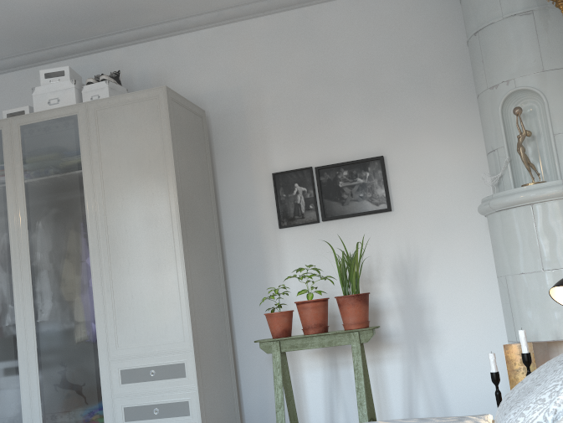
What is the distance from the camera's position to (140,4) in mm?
4425

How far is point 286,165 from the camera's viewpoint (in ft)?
14.9

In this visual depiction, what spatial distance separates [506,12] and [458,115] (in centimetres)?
82

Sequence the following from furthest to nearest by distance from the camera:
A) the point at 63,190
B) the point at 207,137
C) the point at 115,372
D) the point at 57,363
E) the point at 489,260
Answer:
the point at 63,190, the point at 57,363, the point at 207,137, the point at 489,260, the point at 115,372

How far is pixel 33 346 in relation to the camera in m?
4.01

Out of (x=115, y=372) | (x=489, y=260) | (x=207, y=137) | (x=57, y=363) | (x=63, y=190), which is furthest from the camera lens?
(x=63, y=190)

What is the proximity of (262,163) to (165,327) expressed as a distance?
4.09 ft

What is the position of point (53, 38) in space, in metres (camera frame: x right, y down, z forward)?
(-1.47, -1.12, 4.76)

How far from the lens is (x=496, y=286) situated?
4164 millimetres

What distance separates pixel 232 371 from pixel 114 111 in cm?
162

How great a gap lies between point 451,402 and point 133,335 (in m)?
1.79

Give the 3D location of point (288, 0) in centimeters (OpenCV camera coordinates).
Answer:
(4, -130, 454)

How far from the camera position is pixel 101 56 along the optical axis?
194 inches

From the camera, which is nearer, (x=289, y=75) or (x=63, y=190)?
(x=289, y=75)

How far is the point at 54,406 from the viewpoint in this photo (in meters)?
6.41

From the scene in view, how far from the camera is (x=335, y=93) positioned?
4.50m

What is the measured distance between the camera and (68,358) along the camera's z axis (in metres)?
6.53

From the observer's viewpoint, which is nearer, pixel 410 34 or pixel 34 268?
pixel 410 34

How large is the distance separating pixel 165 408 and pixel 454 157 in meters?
2.12

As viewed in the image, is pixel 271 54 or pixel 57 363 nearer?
pixel 271 54

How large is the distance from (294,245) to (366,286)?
1.63ft

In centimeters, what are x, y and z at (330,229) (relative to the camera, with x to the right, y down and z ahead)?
(29, 11, 443)

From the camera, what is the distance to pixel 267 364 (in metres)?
4.45
